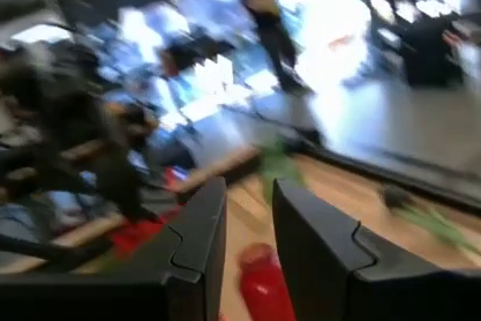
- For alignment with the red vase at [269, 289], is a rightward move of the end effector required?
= yes
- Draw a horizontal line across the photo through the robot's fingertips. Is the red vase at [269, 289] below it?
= yes
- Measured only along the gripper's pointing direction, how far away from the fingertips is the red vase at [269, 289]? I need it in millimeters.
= 152
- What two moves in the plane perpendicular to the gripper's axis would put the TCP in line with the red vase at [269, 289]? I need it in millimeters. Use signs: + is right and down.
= (29, 177)
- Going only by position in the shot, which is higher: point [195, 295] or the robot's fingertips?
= the robot's fingertips
